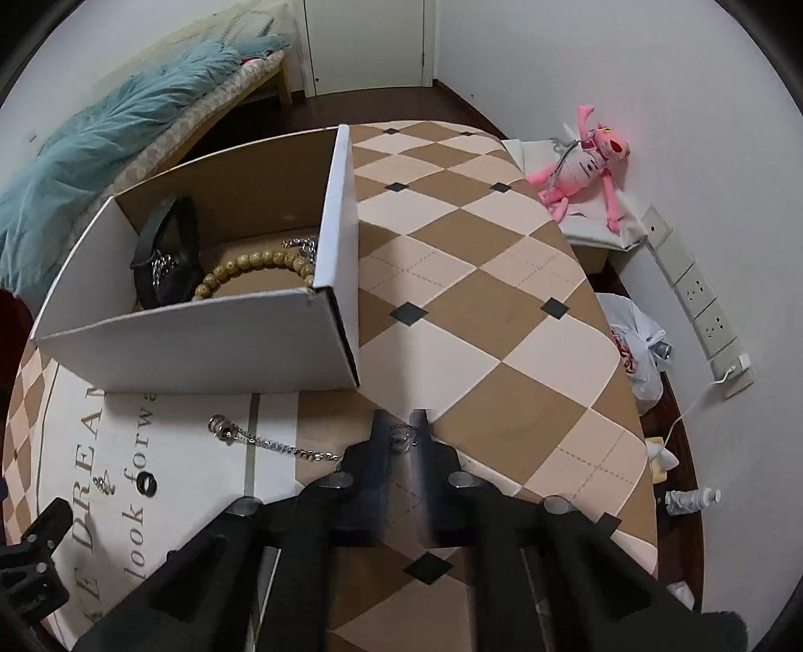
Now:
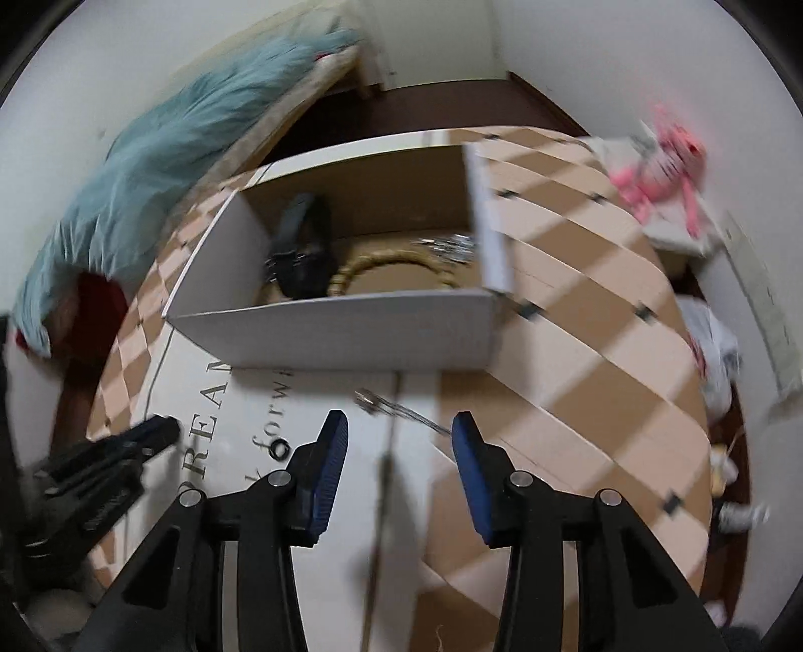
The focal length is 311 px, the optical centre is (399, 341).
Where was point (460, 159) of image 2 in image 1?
[332, 146]
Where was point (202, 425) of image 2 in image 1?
[83, 456]
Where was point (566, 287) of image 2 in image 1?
[457, 284]
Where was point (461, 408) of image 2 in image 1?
[323, 432]
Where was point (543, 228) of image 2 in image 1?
[434, 221]
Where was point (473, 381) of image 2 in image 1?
[336, 400]
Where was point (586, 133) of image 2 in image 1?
[505, 137]
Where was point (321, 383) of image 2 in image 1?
[180, 409]
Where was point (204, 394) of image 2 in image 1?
[83, 422]
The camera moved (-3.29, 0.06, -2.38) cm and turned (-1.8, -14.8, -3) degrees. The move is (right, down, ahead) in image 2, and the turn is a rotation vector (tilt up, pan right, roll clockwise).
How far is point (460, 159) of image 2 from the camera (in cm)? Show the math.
In image 1: (332, 146)
Lens distortion: too large to triangulate
Depth by eye ~ 16.8 cm
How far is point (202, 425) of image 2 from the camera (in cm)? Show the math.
In image 1: (83, 456)
Lens distortion: too large to triangulate
Depth by eye ~ 18.4 cm
